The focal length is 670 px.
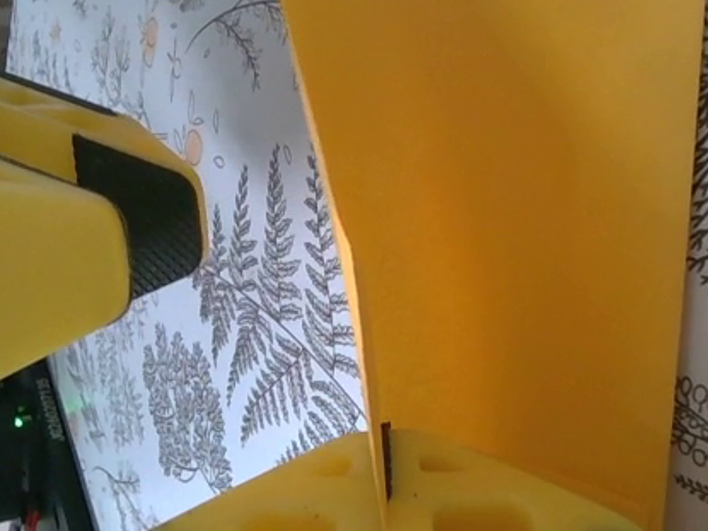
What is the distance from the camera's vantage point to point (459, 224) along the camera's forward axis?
0.373 feet

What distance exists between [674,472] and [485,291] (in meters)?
0.038

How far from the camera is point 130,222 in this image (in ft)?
0.346

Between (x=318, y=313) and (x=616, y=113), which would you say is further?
(x=318, y=313)

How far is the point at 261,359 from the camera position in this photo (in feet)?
0.589

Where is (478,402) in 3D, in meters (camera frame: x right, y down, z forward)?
(0.021, 0.022, 0.112)

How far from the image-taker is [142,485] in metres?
0.262

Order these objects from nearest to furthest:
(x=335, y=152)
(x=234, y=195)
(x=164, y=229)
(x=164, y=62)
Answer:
(x=164, y=229), (x=335, y=152), (x=234, y=195), (x=164, y=62)

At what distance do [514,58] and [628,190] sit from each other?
0.029 metres

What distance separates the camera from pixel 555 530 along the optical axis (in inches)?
2.60

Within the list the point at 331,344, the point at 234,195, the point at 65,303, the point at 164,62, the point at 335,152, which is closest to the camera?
the point at 65,303

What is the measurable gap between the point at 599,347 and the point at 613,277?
1.0 cm

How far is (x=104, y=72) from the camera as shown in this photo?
0.284m

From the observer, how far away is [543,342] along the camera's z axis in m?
0.102

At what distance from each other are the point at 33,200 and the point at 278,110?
0.322 feet

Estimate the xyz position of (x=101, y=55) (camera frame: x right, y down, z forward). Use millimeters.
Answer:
(-110, -92, 287)

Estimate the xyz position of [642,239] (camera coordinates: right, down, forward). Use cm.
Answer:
(3.9, -0.3, 8.8)

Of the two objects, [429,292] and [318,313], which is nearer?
[429,292]

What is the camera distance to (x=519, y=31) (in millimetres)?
101

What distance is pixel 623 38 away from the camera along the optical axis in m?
0.088

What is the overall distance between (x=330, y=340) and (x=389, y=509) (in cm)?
8.4

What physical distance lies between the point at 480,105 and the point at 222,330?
11.6 centimetres

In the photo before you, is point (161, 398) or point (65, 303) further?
point (161, 398)
